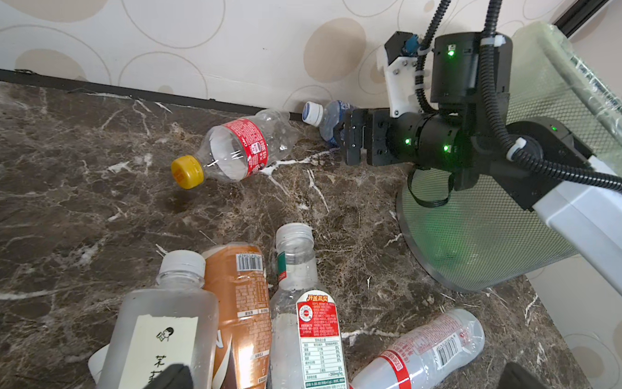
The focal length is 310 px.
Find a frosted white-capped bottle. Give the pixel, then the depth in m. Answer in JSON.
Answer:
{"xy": [158, 336], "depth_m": 0.187}

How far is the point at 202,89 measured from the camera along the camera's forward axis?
1.515ft

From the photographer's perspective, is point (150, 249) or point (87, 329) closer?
point (87, 329)

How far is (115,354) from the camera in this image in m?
0.180

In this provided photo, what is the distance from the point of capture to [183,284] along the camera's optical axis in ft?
0.745

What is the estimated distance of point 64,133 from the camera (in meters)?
0.332

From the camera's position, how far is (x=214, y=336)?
20.6cm

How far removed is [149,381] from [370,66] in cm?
50.8

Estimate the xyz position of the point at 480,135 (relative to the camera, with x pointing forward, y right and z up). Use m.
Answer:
(0.277, 0.161, 0.052)

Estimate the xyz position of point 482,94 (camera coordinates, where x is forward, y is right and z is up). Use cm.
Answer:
(27.2, 15.9, 8.7)

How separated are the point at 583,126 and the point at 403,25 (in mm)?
306

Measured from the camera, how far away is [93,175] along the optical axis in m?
0.321

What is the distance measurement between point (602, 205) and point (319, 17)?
38.5cm

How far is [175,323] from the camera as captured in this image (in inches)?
7.60

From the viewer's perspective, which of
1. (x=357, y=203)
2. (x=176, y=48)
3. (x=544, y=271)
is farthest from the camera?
(x=544, y=271)

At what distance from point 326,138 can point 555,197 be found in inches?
12.57

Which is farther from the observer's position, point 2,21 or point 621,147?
point 2,21

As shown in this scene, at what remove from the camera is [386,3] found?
17.54 inches
